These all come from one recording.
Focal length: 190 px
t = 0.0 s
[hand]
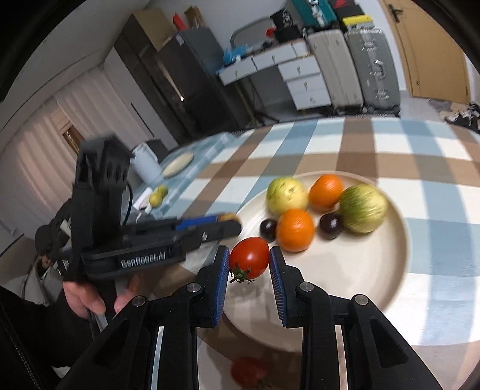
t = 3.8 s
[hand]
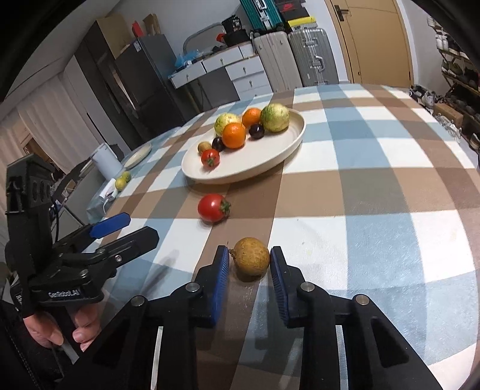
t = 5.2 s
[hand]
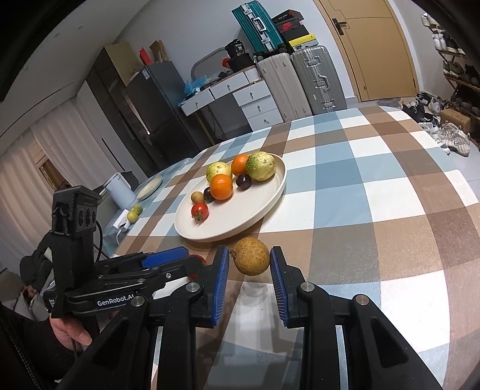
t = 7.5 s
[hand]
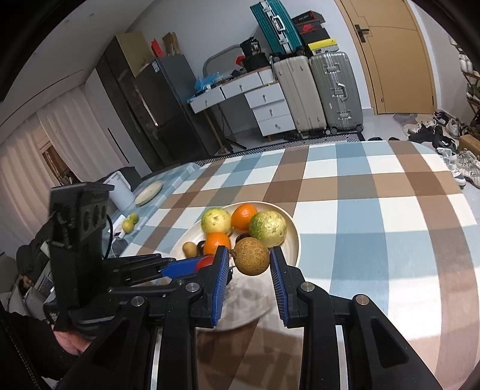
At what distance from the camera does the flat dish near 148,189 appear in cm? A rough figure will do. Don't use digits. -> Ninety-five centimetres
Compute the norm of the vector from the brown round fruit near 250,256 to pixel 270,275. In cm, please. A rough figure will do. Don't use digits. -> Ten centimetres
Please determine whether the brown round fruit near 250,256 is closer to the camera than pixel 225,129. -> Yes
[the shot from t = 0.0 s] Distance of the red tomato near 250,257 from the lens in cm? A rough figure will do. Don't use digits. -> Eleven centimetres
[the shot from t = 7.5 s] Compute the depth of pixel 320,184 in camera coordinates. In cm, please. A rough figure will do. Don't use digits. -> Thirty centimetres
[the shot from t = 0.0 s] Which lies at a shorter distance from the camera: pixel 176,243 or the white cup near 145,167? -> Pixel 176,243
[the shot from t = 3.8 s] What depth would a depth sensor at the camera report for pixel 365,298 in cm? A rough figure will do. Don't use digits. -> Six centimetres
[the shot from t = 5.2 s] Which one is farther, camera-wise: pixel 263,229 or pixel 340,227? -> Pixel 263,229
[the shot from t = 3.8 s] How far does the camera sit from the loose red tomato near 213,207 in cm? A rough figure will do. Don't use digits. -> Eighteen centimetres
